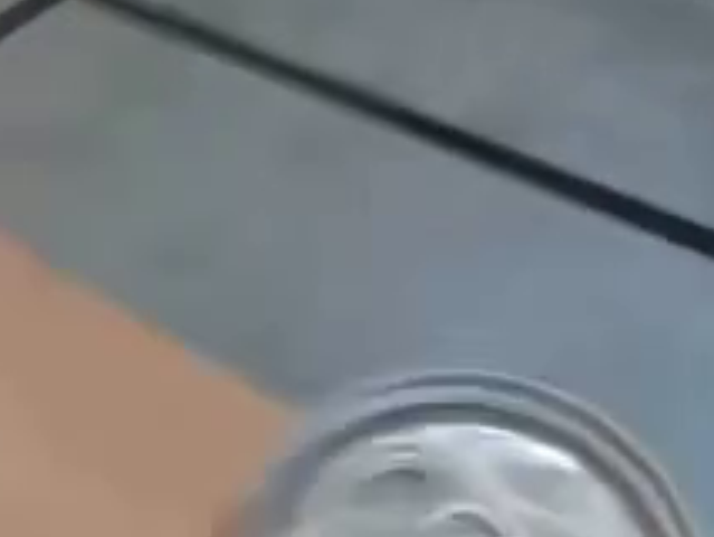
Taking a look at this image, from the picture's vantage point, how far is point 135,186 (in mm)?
1783

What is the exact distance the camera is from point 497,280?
1.683 m

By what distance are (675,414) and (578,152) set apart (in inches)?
21.85

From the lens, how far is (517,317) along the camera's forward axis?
5.363ft

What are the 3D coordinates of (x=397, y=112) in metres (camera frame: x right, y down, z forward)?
(0.068, -0.282, 1.967)

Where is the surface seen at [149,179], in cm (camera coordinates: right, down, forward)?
(-35.0, -14.9, 179.8)

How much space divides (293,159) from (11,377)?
1.580 m

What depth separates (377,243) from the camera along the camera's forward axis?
1.727 metres

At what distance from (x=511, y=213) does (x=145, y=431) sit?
1.543 metres

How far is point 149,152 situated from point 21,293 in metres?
1.572

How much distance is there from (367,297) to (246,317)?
18.4 centimetres

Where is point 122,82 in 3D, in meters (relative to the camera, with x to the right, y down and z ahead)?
(-0.438, -0.346, 1.984)

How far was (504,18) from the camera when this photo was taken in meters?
2.195

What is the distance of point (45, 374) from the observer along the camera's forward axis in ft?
0.956

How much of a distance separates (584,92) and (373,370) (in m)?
0.783

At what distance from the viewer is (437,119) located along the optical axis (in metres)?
1.957

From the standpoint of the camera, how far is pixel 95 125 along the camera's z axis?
1.892 meters

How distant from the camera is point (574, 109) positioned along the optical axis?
199.3cm
